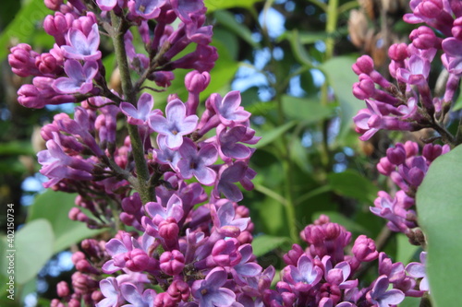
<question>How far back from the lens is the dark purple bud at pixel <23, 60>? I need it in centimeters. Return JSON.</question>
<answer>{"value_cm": 31.0}</answer>
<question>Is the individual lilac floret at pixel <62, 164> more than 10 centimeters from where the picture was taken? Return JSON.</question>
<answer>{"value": true}</answer>
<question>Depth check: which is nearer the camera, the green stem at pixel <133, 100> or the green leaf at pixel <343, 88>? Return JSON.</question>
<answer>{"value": "green stem"}</answer>
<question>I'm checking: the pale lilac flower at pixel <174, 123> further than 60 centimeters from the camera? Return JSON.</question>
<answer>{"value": false}</answer>
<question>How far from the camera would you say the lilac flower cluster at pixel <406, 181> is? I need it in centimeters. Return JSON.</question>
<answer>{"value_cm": 34.0}</answer>
